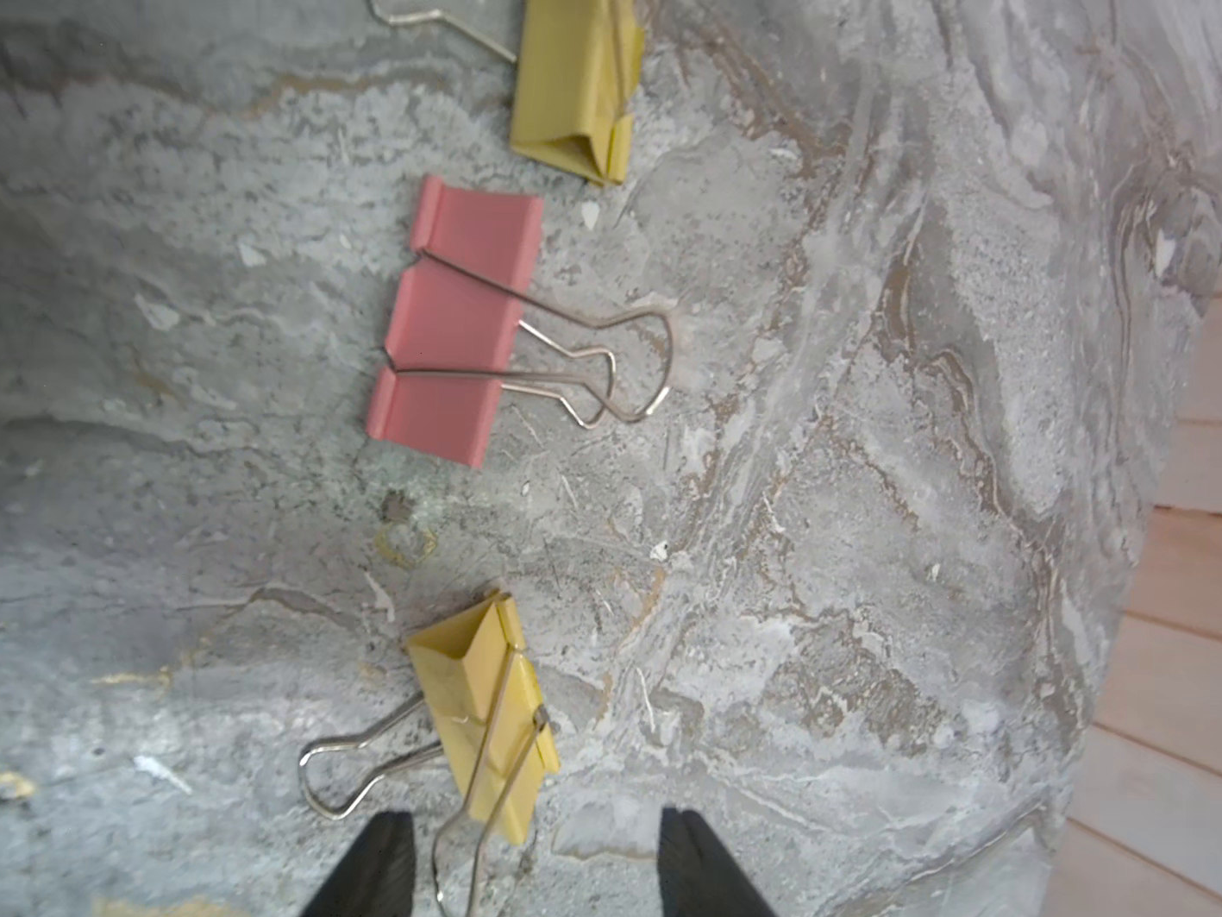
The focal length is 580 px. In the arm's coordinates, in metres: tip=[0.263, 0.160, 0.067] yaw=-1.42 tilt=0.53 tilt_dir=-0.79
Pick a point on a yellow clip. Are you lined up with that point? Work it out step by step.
Yellow clip: at (482, 709)
Where the gripper would land: (473, 728)
Gap right in the image ≈ 0.002 m
Gap up in the image ≈ 0.005 m
Image right, in the arm's axes = (cos(yaw), sin(yaw)) = (cos(-1.42), sin(-1.42)) = (0.150, -0.989)
Image up, in the arm's axes = (-sin(yaw), cos(yaw)) = (0.989, 0.150)
Move = gap right × image right + gap up × image up = 0.002 × (0.150, -0.989) + 0.005 × (0.989, 0.150) = (0.005, -0.001) m
Goal = tip + move = (0.263, 0.160) + (0.005, -0.001) = (0.268, 0.159) m
Distance to move = √(0.005² + (-0.001)²) = 0.005 m
Lined up (within 0.02 m)? 0.005 < 0.02, so yes
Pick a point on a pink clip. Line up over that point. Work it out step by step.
Pink clip: at (456, 329)
Where the gripper would land: (473, 728)
Gap right in the image ≈ -0.001 m
Gap up in the image ≈ 0.080 m
Image right, in the arm's axes = (cos(yaw), sin(yaw)) = (cos(-1.42), sin(-1.42)) = (0.150, -0.989)
Image up, in the arm's axes = (-sin(yaw), cos(yaw)) = (0.989, 0.150)
Move = gap right × image right + gap up × image up = -0.001 × (0.150, -0.989) + 0.080 × (0.989, 0.150) = (0.079, 0.013) m
Goal = tip + move = (0.263, 0.160) + (0.079, 0.013) = (0.342, 0.173) m
Distance to move = √(0.079² + 0.013²) = 0.080 m
Lined up already (within 0.02 m)? 0.080 ≥ 0.02, so no
